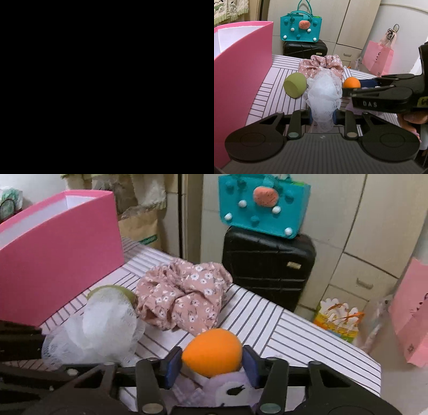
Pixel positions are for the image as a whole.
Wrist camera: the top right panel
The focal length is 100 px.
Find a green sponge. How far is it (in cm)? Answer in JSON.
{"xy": [295, 85], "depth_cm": 16.1}
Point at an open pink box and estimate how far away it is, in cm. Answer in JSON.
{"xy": [241, 64], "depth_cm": 9.0}
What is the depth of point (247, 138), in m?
0.044
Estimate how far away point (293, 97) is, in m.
0.172
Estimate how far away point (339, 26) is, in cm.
83.5
